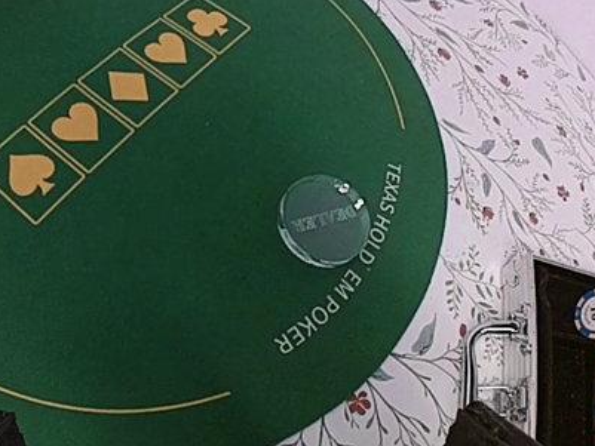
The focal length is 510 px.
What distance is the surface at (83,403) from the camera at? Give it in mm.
229 mm from the camera.
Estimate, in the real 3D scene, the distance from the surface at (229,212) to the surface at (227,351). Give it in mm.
Somewhere around 84 mm.
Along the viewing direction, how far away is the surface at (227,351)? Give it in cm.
26.8 cm or so.
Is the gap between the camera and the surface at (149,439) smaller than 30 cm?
Yes
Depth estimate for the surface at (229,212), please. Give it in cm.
Maybe 30.2 cm.
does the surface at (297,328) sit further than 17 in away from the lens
No
